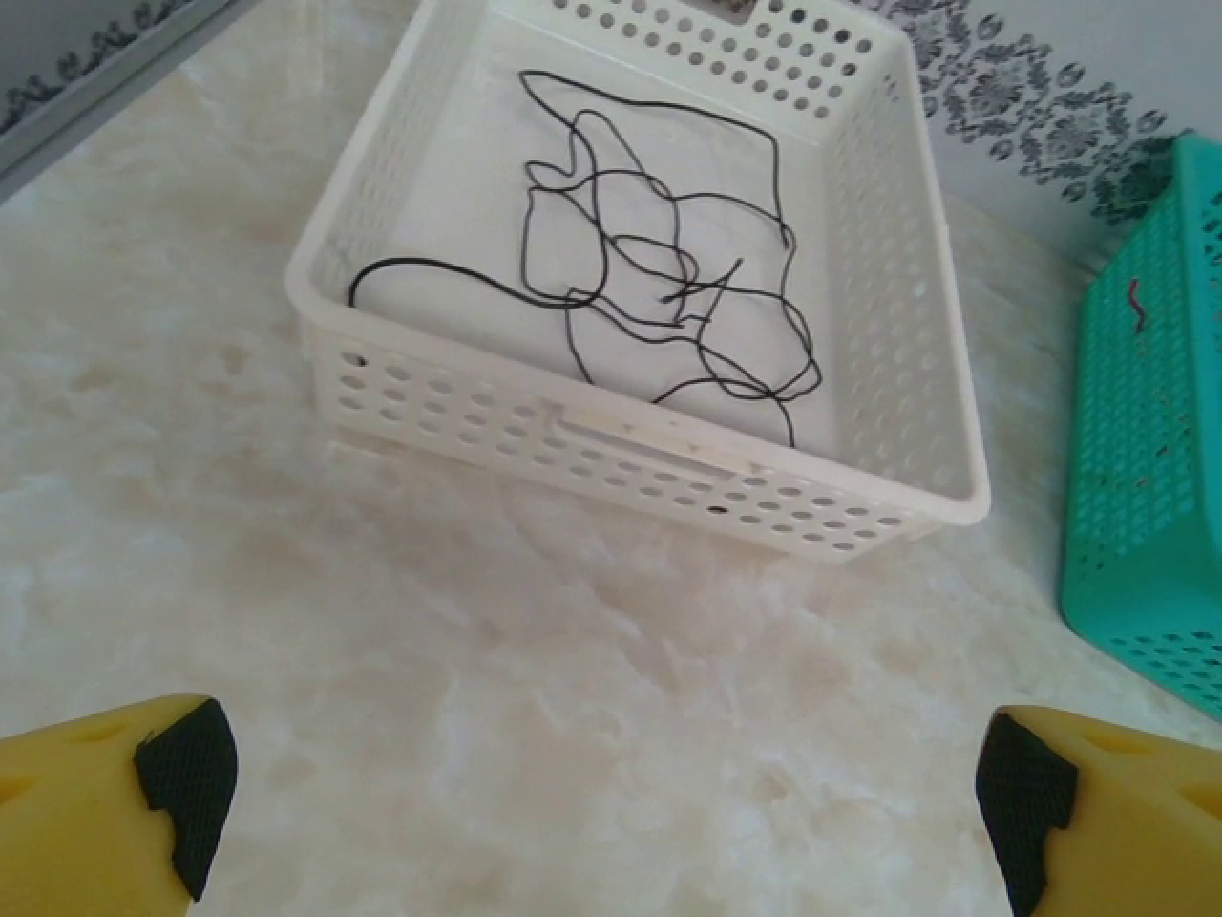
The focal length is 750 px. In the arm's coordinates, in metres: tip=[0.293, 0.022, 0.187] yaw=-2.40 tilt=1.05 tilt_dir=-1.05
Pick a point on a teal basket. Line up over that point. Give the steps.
Teal basket: pixel (1142, 514)
Where the gripper would land: (406, 849)
Gap right in the image ≈ 0.297 m
Gap up in the image ≈ 0.138 m
Image right, in the arm's axes = (cos(yaw), sin(yaw)) = (cos(-2.40), sin(-2.40)) = (-0.737, -0.675)
Image up, in the arm's axes = (-sin(yaw), cos(yaw)) = (0.675, -0.737)
Move = gap right * image right + gap up * image up = 0.297 * (-0.737, -0.675) + 0.138 * (0.675, -0.737) = (-0.126, -0.302) m
Goal = tip + move = (0.293, 0.022) + (-0.126, -0.302) = (0.167, -0.280) m
Length of the move = sqrt((-0.126)^2 + (-0.302)^2) = 0.327 m
Lined up already (within 0.02 m)? 0.327 >= 0.02, so no
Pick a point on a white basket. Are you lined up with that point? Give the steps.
White basket: pixel (499, 419)
Where the gripper would land: (406, 849)
Gap right in the image ≈ 0.006 m
Gap up in the image ≈ 0.128 m
Image right, in the arm's axes = (cos(yaw), sin(yaw)) = (cos(-2.40), sin(-2.40)) = (-0.737, -0.675)
Image up, in the arm's axes = (-sin(yaw), cos(yaw)) = (0.675, -0.737)
Move = gap right * image right + gap up * image up = 0.006 * (-0.737, -0.675) + 0.128 * (0.675, -0.737) = (0.082, -0.098) m
Goal = tip + move = (0.293, 0.022) + (0.082, -0.098) = (0.375, -0.076) m
Length of the move = sqrt(0.082^2 + (-0.098)^2) = 0.128 m
Lined up (within 0.02 m)? 0.128 >= 0.02, so no
